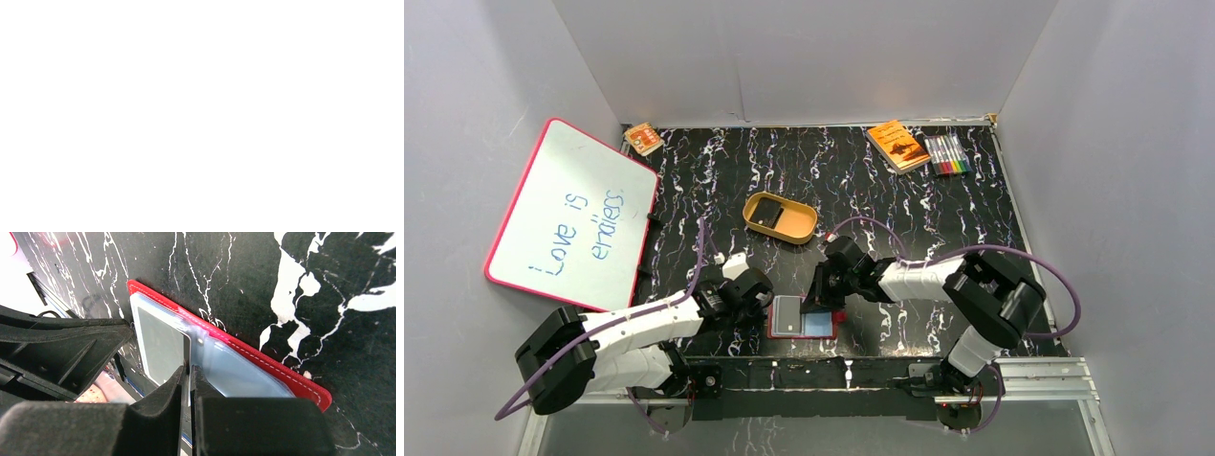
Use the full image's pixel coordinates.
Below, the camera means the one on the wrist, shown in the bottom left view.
Operator: Please report the left/right offset of the black credit card @ (164, 345) from the gripper.
Robot: Probably 19 mm to the left.
Operator: With 10 mm more along my pointing direction, would I still be short of the black credit card @ (164, 345)?
Robot: Yes
